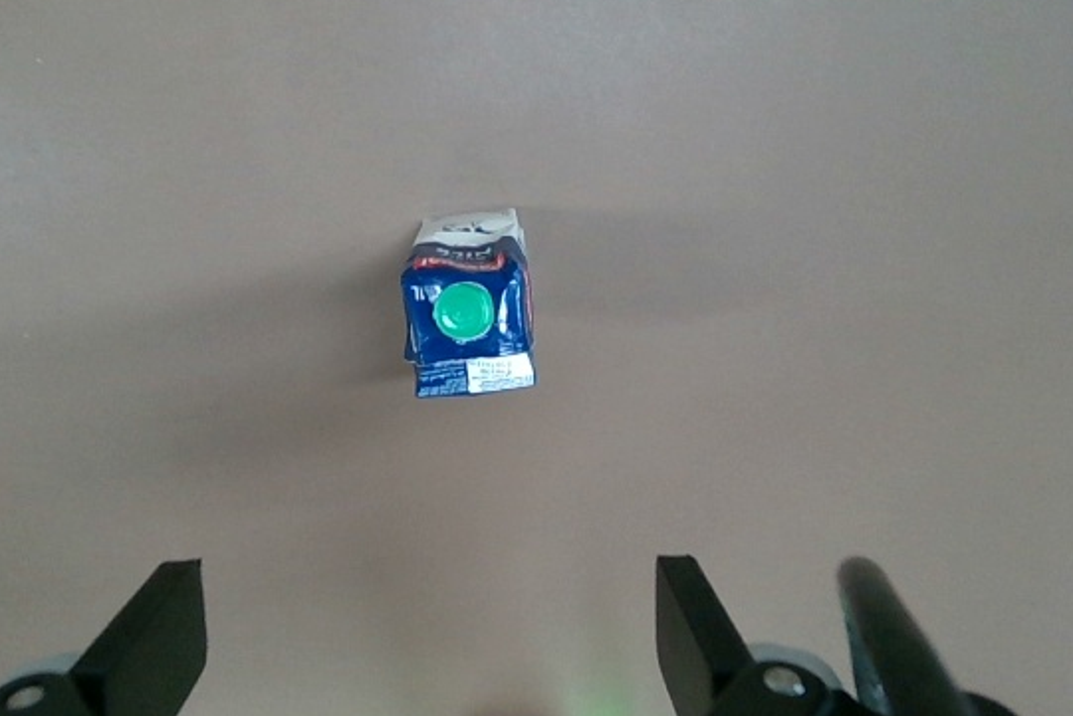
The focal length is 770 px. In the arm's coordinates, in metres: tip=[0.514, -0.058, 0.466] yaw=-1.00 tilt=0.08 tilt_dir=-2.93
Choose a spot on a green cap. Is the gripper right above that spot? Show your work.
Green cap: pixel (465, 306)
Spot straight below the gripper: (469, 308)
Offset right in the picture ≈ -0.003 m
Offset up in the picture ≈ 0.002 m
Picture right, in the arm's axes = (cos(yaw), sin(yaw)) = (cos(-1.00), sin(-1.00)) = (0.540, -0.841)
Picture up, in the arm's axes = (-sin(yaw), cos(yaw)) = (0.841, 0.540)
Move = offset right × picture right + offset up × picture up = -0.003 × (0.540, -0.841) + 0.002 × (0.841, 0.540) = (0.000, 0.004) m
Goal = tip + move = (0.514, -0.058) + (0.000, 0.004) = (0.514, -0.054) m
Distance to move = √(0.000² + 0.004²) = 0.004 m
Lined up (within 0.02 m)? 0.004 < 0.02, so yes
